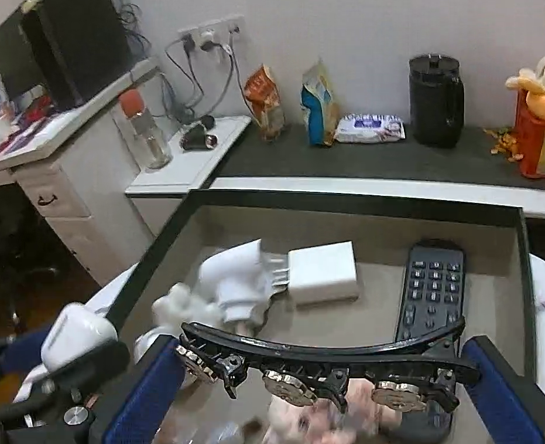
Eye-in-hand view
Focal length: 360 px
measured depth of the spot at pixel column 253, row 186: 0.959 m
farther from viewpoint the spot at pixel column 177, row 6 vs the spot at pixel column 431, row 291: the spot at pixel column 177, row 6
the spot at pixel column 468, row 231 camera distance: 0.238 m
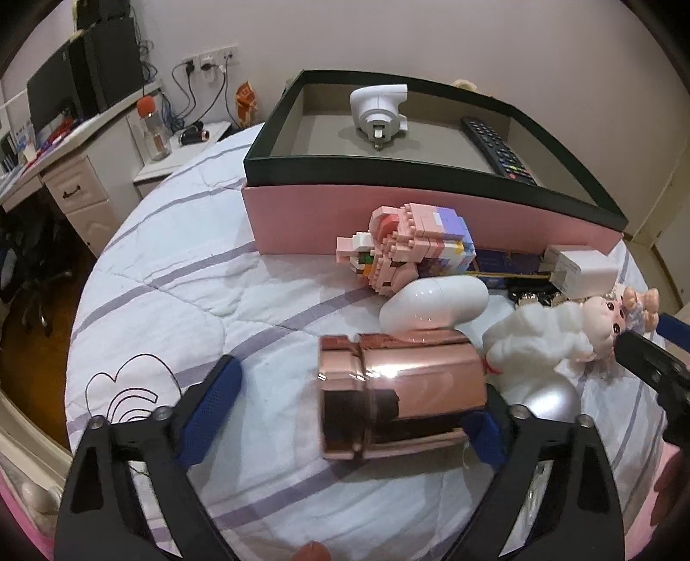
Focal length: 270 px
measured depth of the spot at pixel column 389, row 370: 0.077 m
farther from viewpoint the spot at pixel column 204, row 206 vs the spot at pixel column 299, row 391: the spot at pixel column 204, row 206
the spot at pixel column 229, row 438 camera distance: 0.089 m
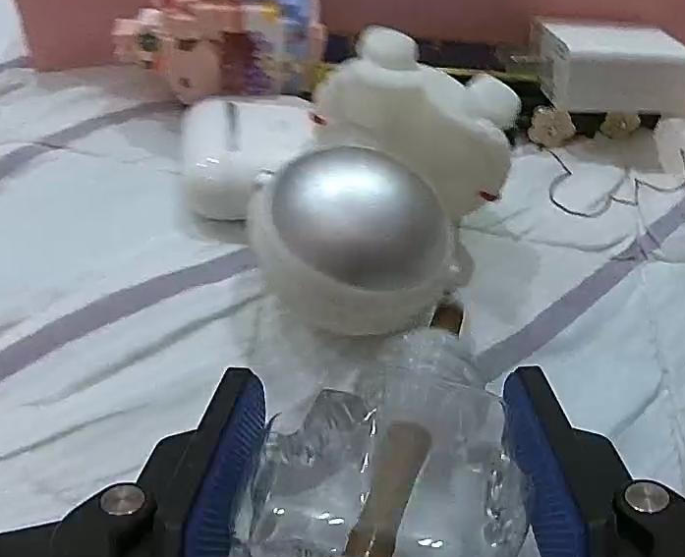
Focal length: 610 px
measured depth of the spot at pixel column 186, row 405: 0.134 m
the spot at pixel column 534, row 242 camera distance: 0.168 m
